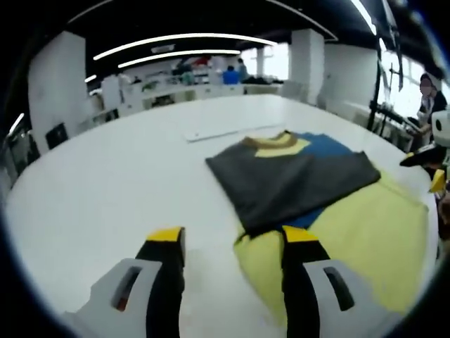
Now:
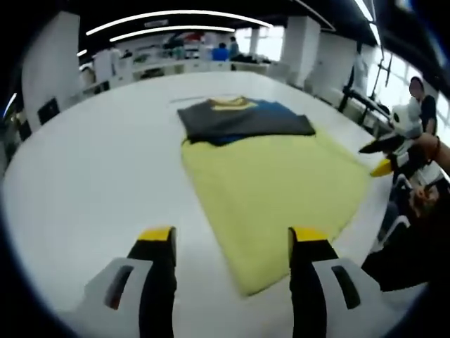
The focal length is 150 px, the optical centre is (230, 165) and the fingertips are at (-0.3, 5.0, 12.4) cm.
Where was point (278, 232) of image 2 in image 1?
out of view
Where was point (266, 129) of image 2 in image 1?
[340, 187]
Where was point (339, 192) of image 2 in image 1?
out of view
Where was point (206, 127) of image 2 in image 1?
[270, 201]
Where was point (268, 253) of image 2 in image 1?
out of view
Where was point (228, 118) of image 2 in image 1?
[292, 175]
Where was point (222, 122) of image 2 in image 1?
[286, 184]
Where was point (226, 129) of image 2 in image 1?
[297, 199]
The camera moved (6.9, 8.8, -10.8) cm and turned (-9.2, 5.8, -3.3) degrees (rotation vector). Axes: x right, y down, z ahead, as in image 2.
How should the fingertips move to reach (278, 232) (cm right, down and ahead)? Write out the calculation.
In image 1: out of view, so can't triangulate
Depth by eye ~ 14.8 cm
Right of the camera ~ 5.2 cm
Down from the camera ~ 7.3 cm
Offset = (right, down, depth) - fingertips = (5.2, 7.3, 14.8) - (-0.3, 5.0, 12.4) = (5.5, 2.3, 2.4) cm
Between the fingers? no
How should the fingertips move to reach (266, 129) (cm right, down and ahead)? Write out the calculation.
In image 1: (340, 187)
Lens distortion: too large to triangulate
Depth by eye ~ 30.6 cm
Right of the camera ~ 7.7 cm
Down from the camera ~ -7.7 cm
Offset = (right, down, depth) - fingertips = (7.7, -7.7, 30.6) - (-0.3, 5.0, 12.4) = (8.0, -12.7, 18.2) cm
Between the fingers? no
